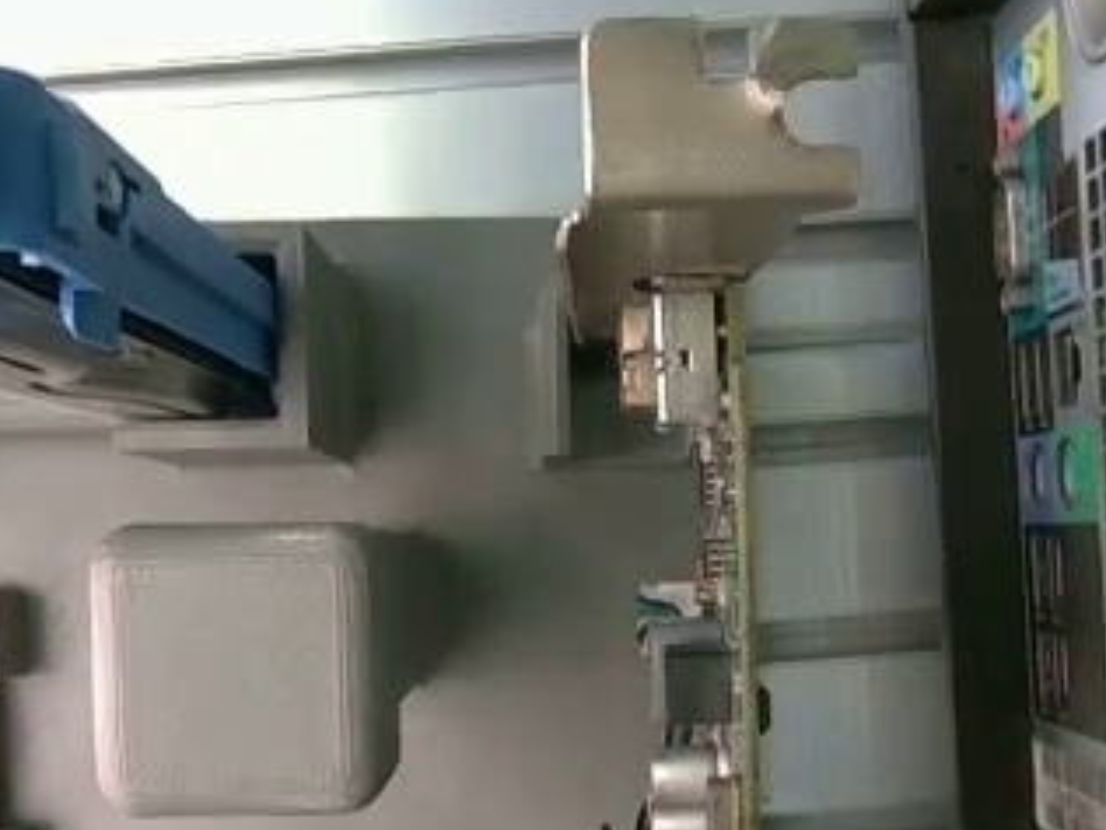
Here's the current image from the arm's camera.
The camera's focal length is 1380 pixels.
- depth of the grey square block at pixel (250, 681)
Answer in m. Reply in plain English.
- Its depth is about 0.134 m.
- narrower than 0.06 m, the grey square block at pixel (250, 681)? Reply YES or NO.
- YES
